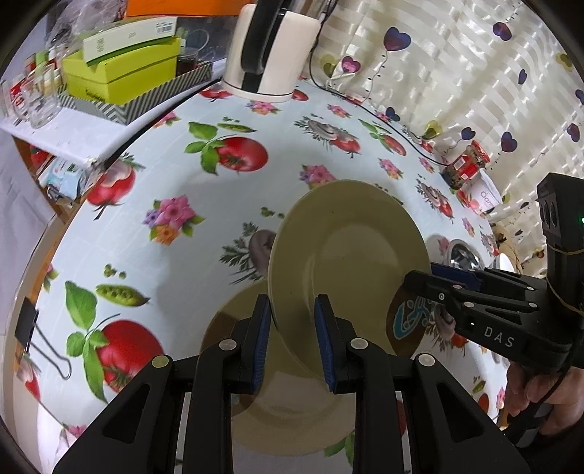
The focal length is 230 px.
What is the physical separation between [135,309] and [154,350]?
37mm

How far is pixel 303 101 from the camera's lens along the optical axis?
0.386m

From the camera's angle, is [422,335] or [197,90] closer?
[422,335]

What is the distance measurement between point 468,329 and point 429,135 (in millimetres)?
607

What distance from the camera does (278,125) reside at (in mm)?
307

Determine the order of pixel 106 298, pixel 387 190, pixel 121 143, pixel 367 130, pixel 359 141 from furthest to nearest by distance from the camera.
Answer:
pixel 367 130
pixel 359 141
pixel 387 190
pixel 121 143
pixel 106 298

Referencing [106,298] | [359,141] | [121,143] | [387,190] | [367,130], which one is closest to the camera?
[106,298]

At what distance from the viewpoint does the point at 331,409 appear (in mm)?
151

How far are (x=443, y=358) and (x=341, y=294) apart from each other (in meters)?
0.211

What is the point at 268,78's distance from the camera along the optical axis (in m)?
0.296

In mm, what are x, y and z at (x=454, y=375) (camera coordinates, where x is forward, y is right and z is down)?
(205, 224, 179)

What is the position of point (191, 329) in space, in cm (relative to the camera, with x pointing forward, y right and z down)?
(15.6, -7.8, 6.7)

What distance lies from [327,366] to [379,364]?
0.064 ft

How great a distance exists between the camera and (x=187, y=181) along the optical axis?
21.5 cm

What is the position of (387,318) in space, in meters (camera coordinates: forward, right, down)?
(0.154, 0.074, 0.057)

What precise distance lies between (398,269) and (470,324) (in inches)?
3.51

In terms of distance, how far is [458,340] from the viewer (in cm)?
23.4

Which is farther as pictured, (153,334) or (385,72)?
(385,72)

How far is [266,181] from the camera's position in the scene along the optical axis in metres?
0.247

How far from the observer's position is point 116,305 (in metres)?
0.141

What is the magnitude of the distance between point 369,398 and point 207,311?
14.8 centimetres

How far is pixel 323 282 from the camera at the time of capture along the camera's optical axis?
0.141 m

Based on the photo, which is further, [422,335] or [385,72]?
[385,72]
